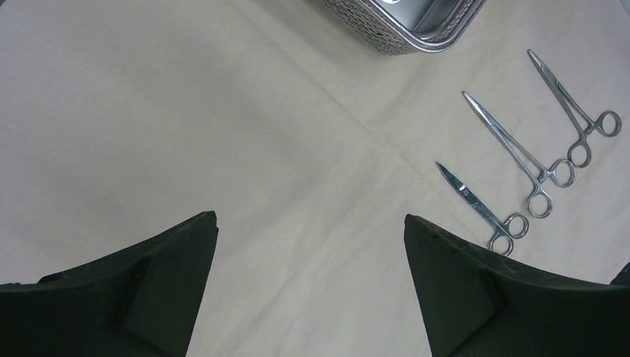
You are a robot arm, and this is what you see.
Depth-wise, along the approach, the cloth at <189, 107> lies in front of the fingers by 126mm.
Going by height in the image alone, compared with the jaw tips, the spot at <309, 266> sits lower.
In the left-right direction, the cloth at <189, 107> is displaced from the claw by 97mm left.
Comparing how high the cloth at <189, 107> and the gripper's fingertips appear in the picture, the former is higher.
